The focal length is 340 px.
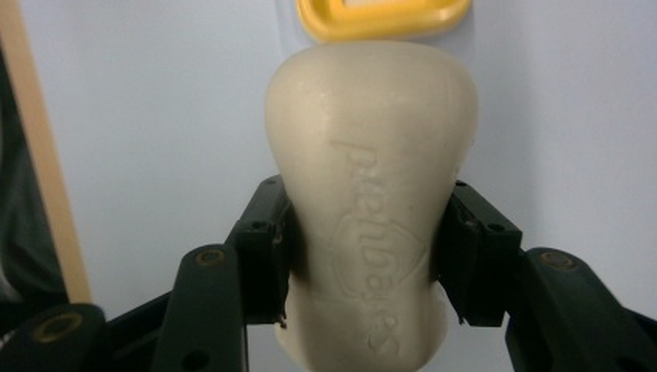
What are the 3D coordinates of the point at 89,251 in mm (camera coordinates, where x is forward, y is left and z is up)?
(227, 162, -45)

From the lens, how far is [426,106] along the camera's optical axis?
61 millimetres

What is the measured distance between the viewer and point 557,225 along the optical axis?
0.227m

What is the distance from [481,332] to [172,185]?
23.5 cm

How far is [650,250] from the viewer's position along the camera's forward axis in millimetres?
230

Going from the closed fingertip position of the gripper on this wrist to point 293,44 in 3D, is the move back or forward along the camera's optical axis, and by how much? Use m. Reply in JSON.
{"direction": "forward", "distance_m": 0.096}

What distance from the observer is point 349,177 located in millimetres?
63

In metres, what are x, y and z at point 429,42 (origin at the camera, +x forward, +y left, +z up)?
(0.210, -0.064, 0.089)

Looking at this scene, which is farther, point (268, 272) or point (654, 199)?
point (654, 199)

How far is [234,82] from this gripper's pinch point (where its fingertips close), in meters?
0.140

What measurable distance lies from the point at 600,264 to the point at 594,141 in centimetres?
8.5

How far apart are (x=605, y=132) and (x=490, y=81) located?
84 millimetres

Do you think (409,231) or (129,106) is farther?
(129,106)

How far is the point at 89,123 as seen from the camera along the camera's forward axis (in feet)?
0.704

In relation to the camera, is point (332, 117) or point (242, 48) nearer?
point (332, 117)

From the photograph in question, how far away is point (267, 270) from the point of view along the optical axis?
66mm

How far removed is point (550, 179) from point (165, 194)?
256 mm

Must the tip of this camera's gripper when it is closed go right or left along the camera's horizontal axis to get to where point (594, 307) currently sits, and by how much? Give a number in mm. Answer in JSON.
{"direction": "right", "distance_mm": 34}

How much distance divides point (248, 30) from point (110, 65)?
9.0 centimetres

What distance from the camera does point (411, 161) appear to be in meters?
0.063

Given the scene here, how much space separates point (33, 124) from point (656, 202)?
0.413 m

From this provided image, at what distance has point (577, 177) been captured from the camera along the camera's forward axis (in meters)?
0.222

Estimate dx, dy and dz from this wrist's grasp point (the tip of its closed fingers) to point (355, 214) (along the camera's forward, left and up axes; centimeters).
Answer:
(-4.6, 0.3, 0.1)

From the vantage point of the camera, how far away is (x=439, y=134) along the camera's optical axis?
0.063 metres

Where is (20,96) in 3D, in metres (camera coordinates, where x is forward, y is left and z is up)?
(0.212, 0.195, 0.056)
